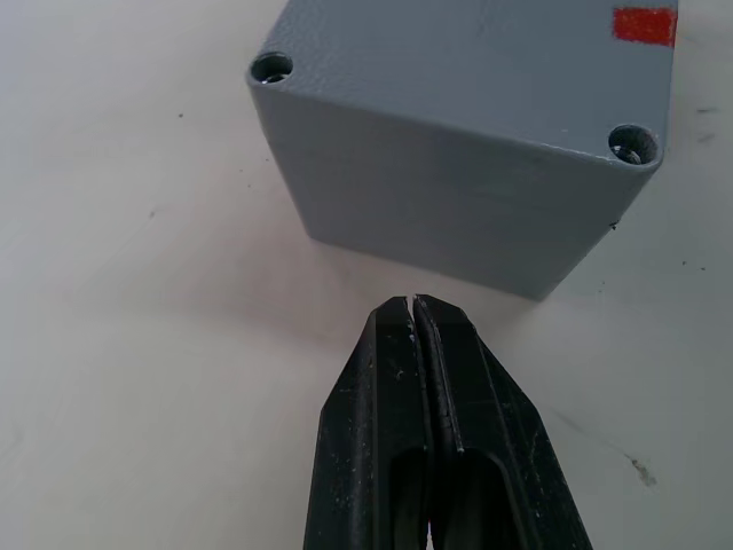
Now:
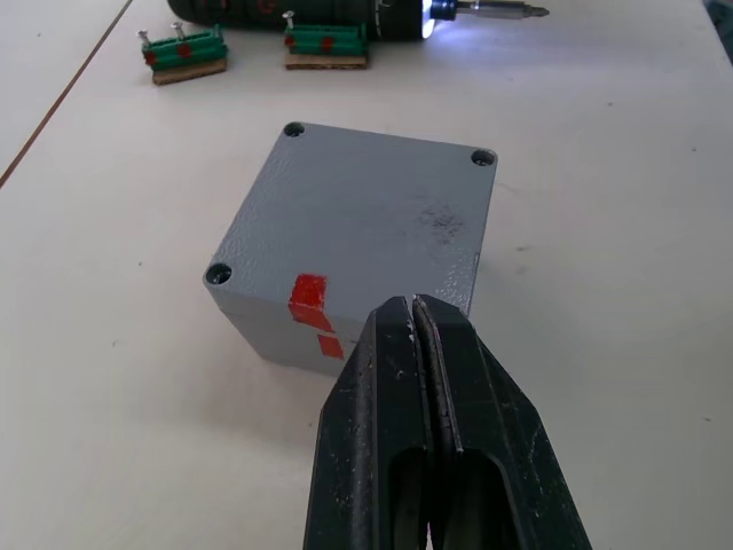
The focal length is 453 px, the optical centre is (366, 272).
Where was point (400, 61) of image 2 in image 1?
out of view
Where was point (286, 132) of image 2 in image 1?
out of view
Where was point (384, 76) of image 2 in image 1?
out of view
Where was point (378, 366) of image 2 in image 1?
on the gripper
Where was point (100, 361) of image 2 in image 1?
[138, 242]
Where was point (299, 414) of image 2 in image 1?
hidden
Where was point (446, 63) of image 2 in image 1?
out of view
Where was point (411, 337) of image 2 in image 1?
on the gripper
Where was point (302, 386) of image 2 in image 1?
[422, 281]
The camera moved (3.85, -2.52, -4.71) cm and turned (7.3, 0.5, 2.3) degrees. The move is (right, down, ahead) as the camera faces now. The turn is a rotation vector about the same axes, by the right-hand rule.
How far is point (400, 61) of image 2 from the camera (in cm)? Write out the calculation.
Match in image 1: out of view, so can't triangulate
Estimated depth ≈ 27.1 cm
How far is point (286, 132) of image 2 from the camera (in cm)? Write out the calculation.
Match in image 1: out of view, so can't triangulate
Estimated depth ≈ 16.4 cm
